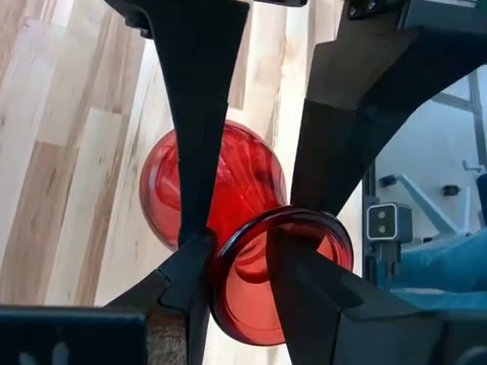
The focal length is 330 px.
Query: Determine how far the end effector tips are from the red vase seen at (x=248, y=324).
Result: Roughly 2.6cm
